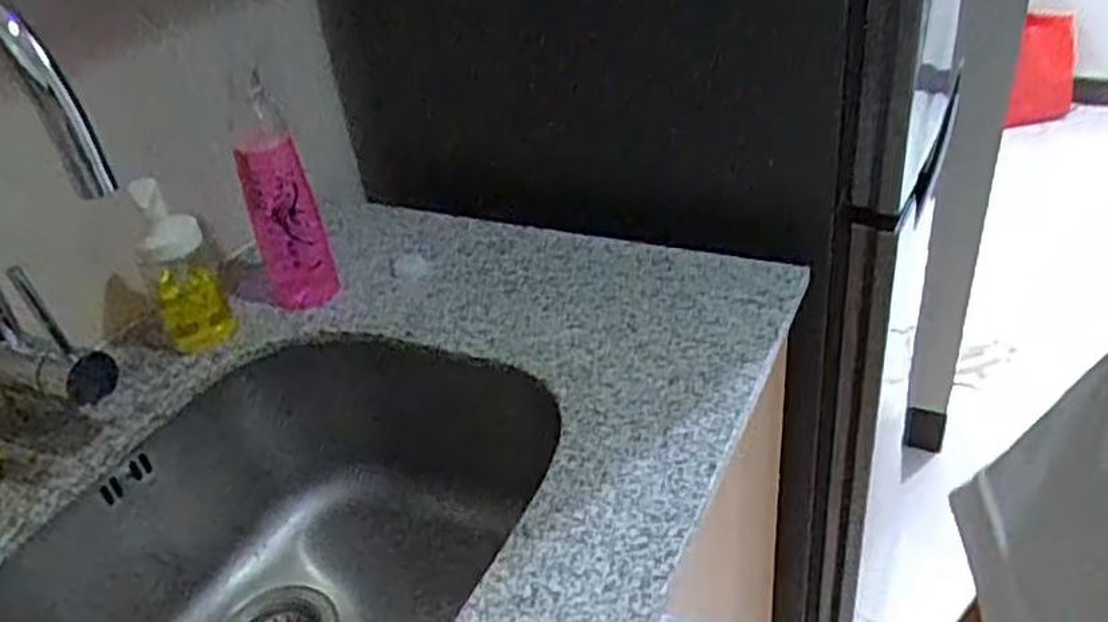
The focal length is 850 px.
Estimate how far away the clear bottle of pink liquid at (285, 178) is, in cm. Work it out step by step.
Edges: (252, 68), (320, 307)
True span ≈ 23.7 cm
Span in the image = √((320 − 252)² + (307 − 68)²) = 248 px
Depth = focal length × true span / span in the image = 850 × 23.7 / 248 = 81.2 cm
